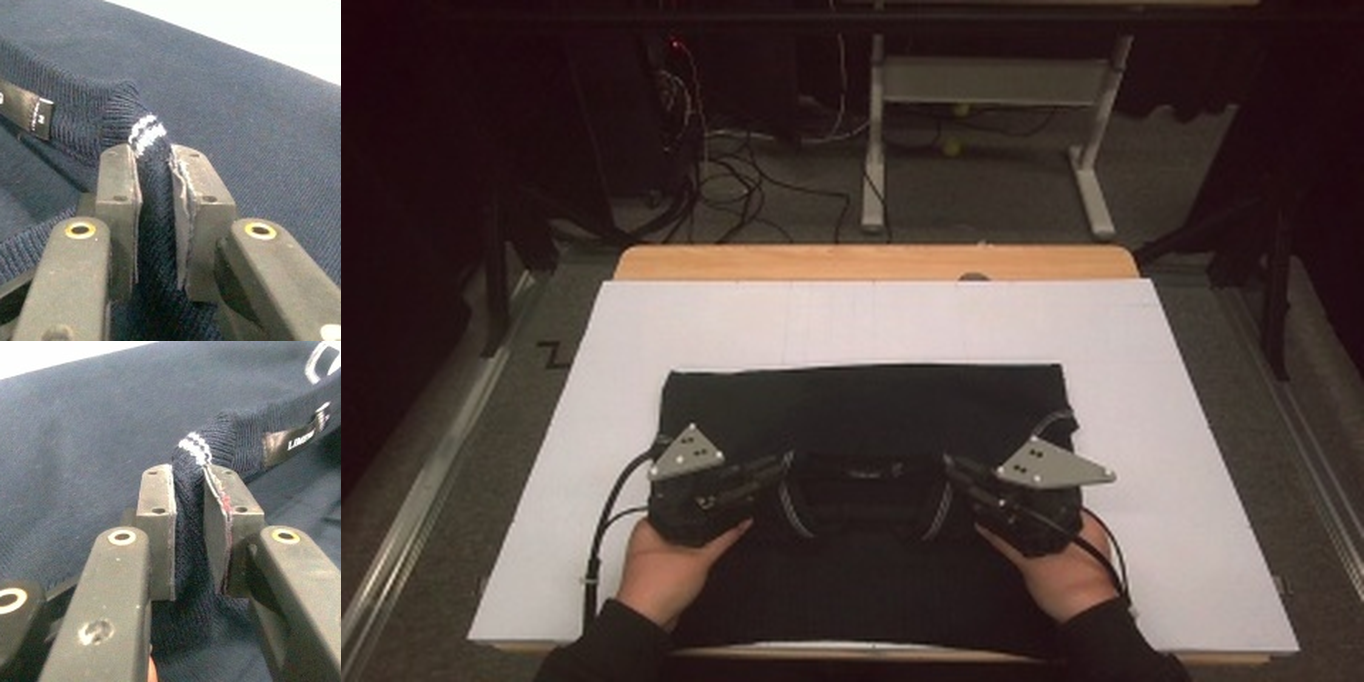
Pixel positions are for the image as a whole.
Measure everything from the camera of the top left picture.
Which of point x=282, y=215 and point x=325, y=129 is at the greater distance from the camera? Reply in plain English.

In terms of distance to the camera, between point x=282, y=215 and point x=325, y=129 the larger belongs to point x=325, y=129.

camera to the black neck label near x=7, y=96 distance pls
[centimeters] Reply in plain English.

The depth of the black neck label near x=7, y=96 is 15.9 cm.

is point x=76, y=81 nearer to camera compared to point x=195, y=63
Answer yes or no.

yes

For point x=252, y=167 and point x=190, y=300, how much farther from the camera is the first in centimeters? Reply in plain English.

From the camera, point x=252, y=167 is more distant than point x=190, y=300 by 10.9 cm.

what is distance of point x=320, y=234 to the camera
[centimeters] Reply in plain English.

Looking through the camera, point x=320, y=234 is about 17.1 cm away.

